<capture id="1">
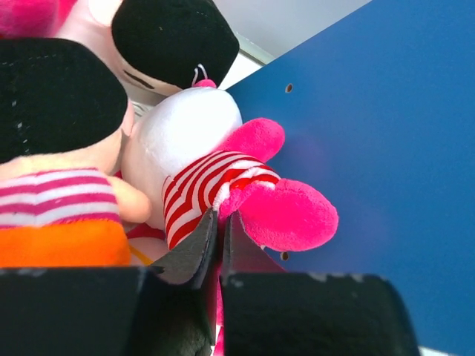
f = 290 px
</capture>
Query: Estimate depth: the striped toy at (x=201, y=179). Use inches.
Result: Approx. 6.3 in.
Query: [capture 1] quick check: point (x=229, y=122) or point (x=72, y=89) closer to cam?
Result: Point (x=72, y=89).
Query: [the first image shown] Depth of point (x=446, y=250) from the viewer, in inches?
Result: Approx. 5.0 in.
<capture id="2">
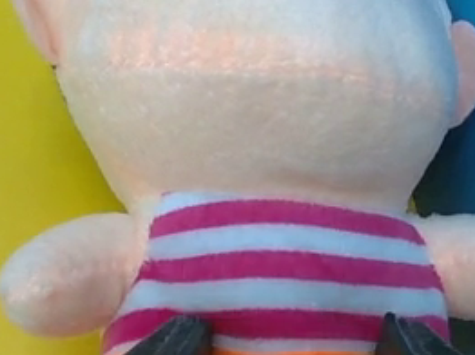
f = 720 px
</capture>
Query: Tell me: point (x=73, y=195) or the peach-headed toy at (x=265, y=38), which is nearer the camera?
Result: The peach-headed toy at (x=265, y=38).
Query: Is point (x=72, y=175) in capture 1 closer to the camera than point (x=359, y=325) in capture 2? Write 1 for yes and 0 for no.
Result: 0
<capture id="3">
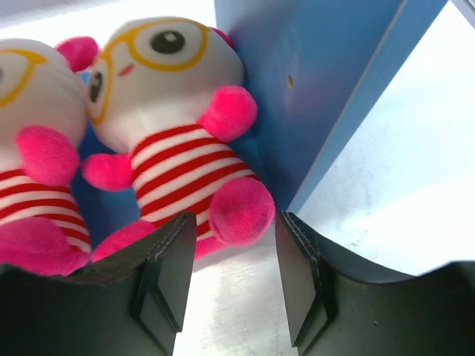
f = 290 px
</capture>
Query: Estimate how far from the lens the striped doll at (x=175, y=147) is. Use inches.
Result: Approx. 7.1 in.
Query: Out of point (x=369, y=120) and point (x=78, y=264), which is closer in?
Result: Point (x=78, y=264).
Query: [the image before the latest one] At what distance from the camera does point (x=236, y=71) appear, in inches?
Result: Approx. 5.7 in.
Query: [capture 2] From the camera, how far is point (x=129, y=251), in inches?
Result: Approx. 6.0 in.
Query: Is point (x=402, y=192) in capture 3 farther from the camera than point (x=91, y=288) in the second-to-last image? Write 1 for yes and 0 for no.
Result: 1
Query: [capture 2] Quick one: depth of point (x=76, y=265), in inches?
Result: Approx. 5.7 in.
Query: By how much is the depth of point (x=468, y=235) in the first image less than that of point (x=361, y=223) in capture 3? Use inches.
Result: 4.9 in.
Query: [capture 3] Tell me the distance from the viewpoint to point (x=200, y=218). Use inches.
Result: Approx. 6.9 in.
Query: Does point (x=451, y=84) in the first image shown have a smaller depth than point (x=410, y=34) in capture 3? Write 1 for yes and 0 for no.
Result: 0
